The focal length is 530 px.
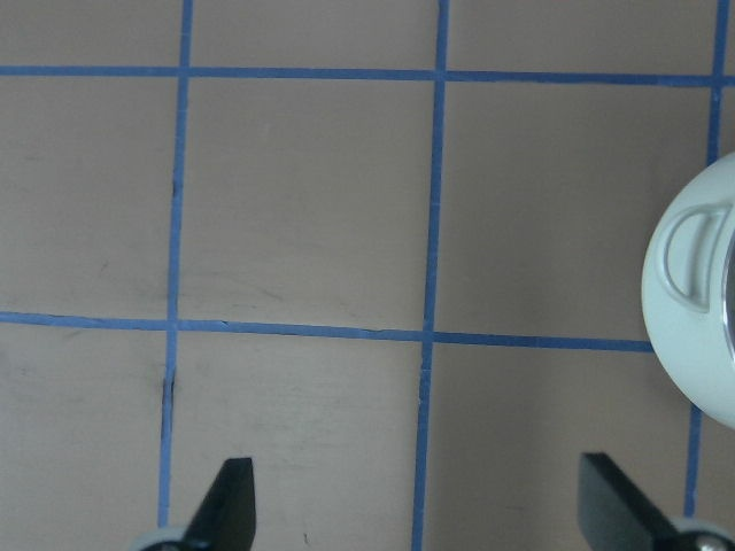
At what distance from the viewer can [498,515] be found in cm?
48.3

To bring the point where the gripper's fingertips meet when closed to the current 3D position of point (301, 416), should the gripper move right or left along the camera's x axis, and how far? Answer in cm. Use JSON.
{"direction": "left", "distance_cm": 7.8}

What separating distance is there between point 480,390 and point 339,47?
341 mm

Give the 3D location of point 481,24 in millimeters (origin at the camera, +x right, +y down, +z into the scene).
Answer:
(99, -227, 482)

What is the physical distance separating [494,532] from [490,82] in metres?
0.410

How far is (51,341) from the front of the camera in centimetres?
50.9

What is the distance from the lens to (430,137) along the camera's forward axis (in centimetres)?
48.6

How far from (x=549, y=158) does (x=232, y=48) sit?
310 millimetres

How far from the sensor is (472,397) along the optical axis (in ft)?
1.588

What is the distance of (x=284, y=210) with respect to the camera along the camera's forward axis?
0.494 metres

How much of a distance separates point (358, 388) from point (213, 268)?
6.97 inches

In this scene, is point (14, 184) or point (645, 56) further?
point (14, 184)

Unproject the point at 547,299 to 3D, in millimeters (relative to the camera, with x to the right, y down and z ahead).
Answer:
(158, 22, 479)

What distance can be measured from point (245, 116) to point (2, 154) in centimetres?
24.2

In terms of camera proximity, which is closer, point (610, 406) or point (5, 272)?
point (610, 406)

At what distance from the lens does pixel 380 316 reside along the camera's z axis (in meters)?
0.489

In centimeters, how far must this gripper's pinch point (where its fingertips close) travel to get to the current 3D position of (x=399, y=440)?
34.1

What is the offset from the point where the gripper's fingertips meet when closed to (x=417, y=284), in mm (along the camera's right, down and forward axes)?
(29, -50, 326)

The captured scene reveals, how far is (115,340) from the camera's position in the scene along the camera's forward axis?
1.658 feet

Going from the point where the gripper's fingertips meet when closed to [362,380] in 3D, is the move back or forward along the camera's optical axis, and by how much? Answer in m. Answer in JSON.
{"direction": "forward", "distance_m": 0.330}

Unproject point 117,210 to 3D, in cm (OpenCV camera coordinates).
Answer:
(-24.2, -6.1, 50.5)

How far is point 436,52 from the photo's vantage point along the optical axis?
485 millimetres

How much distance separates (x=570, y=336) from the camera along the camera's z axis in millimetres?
478

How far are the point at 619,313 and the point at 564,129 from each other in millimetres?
173
